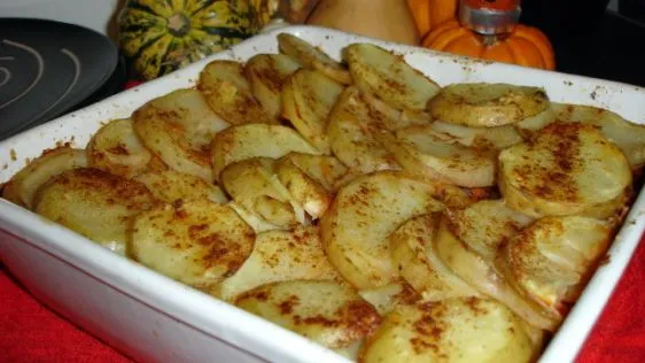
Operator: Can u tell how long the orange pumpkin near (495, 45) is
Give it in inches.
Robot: 3.4
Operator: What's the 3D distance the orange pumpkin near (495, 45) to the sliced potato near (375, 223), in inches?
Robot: 11.9
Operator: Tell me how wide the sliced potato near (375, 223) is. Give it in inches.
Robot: 2.1
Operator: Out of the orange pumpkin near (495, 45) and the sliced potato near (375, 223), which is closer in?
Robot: sliced potato
